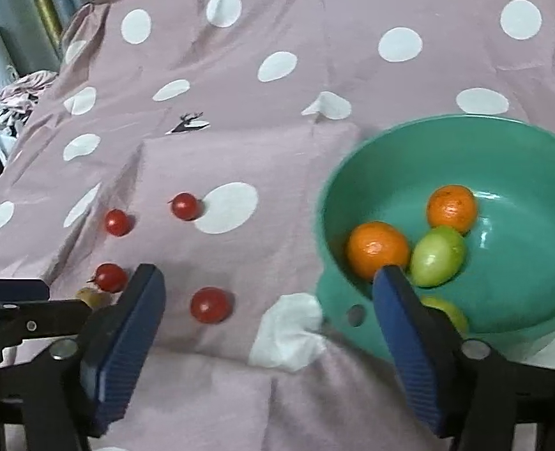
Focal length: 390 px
What is the depth value of pixel <163, 179>?
a: 449 mm
b: 1395 mm
c: 956 mm
d: 655 mm
a
Estimate how far from the lens pixel <551, 87> is.
a: 400 mm
b: 185 mm
c: 272 mm
a
what is distance of pixel <480, 322> to the camera
a: 238 mm
b: 170 mm
a
Now determine: pixel <36, 305> or pixel <135, 55>, which is farther from the camera?
a: pixel <135, 55>
b: pixel <36, 305>
a
How much extra distance from the camera does pixel <67, 137> have compared with pixel <425, 325>?
a: 527 mm
b: 948 mm
a
how far away is pixel <36, 305> from pixel <67, 137>
a: 549 mm
b: 124 mm
c: 261 mm
a
How far apart, point to point, are pixel <425, 325> and pixel <163, 179>?
a: 406 mm
b: 222 mm
c: 121 mm
a
